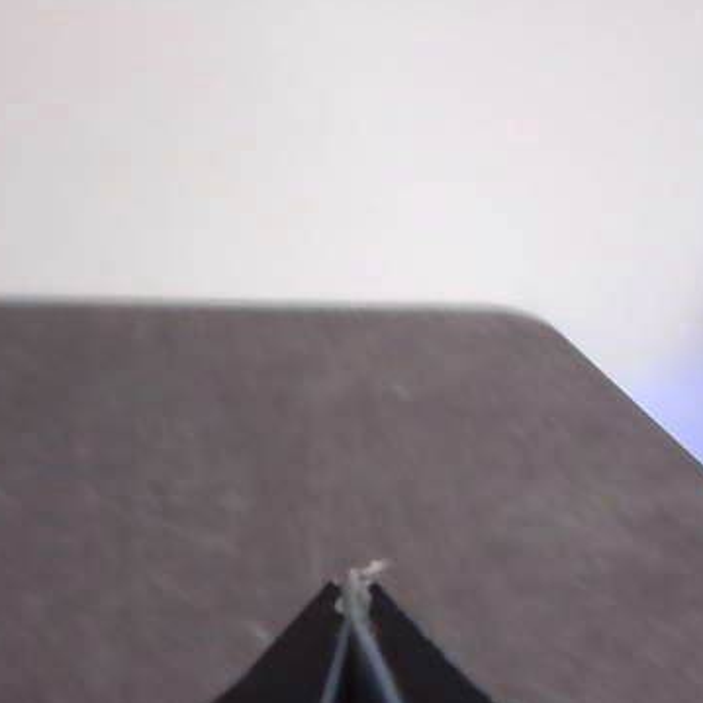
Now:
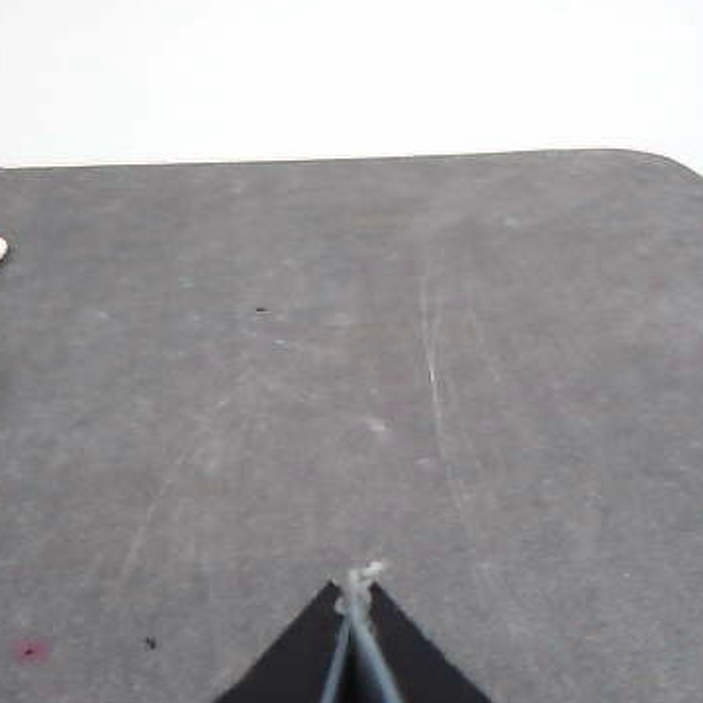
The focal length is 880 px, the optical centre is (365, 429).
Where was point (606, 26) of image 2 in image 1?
[493, 206]
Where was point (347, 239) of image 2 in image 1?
[244, 404]
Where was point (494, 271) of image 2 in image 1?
[381, 448]
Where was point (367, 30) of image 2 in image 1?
[274, 194]
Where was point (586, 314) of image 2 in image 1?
[461, 503]
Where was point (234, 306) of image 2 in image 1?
[130, 482]
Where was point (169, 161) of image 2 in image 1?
[73, 298]
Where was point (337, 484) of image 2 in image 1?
out of view
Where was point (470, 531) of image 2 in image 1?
out of view
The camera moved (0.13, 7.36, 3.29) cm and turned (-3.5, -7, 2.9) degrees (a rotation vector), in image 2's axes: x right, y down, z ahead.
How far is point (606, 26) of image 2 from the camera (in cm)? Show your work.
In image 1: (493, 206)
Lens distortion: small
With the camera's turn undone = (493, 206) rotated by (3.5, 7, -2.9) degrees = (595, 132)
Shift in y = 132 − 26 = 106 px
Pixels from centre = 132 − 429 = -297 px
Depth = (focal length × move down − pixels from centre × move ahead) / shift = (880 × 7.36 − (-297) × 3.29) / 106 = (6476.8 − (-977.13)) / 106 = 7453.93 / 106 = 70.3 cm
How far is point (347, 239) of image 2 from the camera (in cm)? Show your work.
In image 1: (244, 404)
Lens distortion: small
With the camera's turn undone = (244, 404) rotated by (3.5, 7, -2.9) degrees = (350, 354)
Shift in y = 354 − 239 = 115 px
Pixels from centre = 354 − 429 = -75 px
Depth = (focal length × move down − pixels from centre × move ahead) / shift = (880 × 7.36 − (-75) × 3.29) / 115 = (6476.8 − (-246.75)) / 115 = 6723.55 / 115 = 58.5 cm
